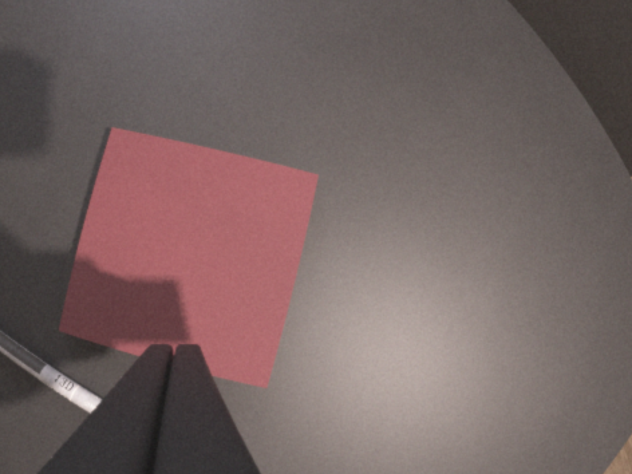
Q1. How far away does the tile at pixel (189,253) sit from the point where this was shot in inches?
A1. 6.1 in

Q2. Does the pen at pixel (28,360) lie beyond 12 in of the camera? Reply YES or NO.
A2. NO

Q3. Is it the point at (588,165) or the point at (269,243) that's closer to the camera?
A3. The point at (269,243)

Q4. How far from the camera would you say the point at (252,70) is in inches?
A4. 6.9 in

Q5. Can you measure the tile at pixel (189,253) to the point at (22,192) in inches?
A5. 3.3 in

